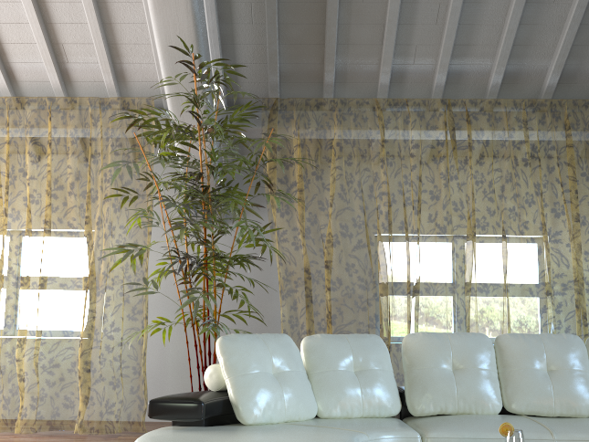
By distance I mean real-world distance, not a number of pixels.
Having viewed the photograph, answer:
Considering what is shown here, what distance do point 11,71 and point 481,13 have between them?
3597 millimetres

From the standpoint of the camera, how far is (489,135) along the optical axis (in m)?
11.7

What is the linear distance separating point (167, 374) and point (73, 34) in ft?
9.54

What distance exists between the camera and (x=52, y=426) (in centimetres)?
1298

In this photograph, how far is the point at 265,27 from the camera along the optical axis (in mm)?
5856

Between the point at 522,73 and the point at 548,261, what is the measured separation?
9978 millimetres

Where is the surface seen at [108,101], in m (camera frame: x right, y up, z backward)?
(-3.17, 2.03, -13.67)

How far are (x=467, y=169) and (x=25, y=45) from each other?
6852 millimetres

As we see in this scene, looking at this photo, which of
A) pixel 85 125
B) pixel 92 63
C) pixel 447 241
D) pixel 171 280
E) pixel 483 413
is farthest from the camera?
pixel 85 125

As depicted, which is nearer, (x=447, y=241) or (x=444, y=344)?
(x=444, y=344)

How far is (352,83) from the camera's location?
6.34 m

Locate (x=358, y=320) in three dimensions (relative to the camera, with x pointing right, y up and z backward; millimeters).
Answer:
(928, -1452, -11859)

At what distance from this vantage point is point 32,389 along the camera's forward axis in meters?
13.1

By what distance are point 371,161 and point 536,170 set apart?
242 centimetres

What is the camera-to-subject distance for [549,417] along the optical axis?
4.10 m

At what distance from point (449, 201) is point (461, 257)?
1.46 meters

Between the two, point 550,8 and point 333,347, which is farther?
point 550,8

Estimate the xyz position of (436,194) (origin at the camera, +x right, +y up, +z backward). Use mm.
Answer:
(2094, 385, -11960)

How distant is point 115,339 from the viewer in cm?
1299

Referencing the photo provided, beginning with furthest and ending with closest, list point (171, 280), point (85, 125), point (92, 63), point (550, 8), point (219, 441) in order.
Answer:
point (85, 125) → point (171, 280) → point (92, 63) → point (550, 8) → point (219, 441)

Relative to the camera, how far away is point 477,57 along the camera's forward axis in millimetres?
6095

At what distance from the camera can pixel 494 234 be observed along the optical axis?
37.8 feet

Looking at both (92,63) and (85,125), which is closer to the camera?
(92,63)
